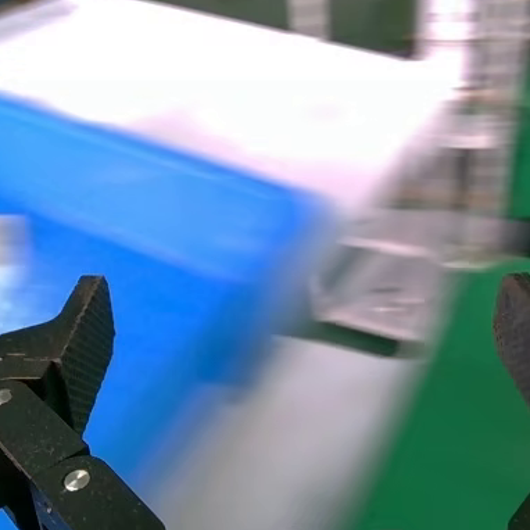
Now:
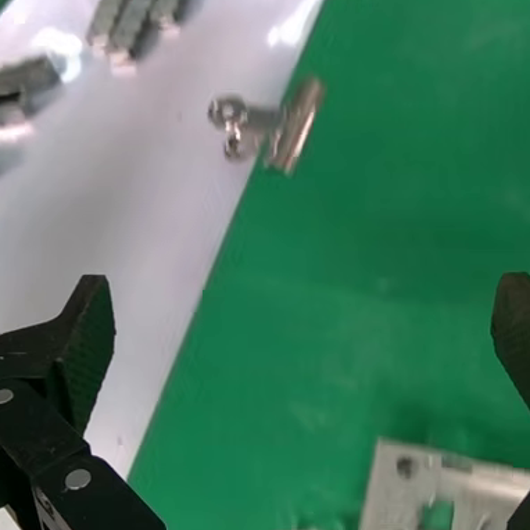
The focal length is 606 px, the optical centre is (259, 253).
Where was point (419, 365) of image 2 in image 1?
out of view
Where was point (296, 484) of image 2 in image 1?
out of view
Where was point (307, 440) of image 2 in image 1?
out of view
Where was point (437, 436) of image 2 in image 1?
out of view
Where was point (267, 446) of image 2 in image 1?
out of view
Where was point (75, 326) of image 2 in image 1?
on the gripper
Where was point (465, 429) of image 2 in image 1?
out of view
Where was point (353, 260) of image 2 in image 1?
out of view
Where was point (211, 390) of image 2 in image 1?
out of view
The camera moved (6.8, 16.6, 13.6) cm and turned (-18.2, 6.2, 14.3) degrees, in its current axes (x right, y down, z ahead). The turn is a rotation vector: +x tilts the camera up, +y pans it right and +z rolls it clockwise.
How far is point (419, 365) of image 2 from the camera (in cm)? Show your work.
Same point in image 1: out of view, so can't triangulate
Estimated depth ~ 26.2 cm
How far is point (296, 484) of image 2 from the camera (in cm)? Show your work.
Same point in image 1: out of view, so can't triangulate
Estimated depth ~ 24.6 cm
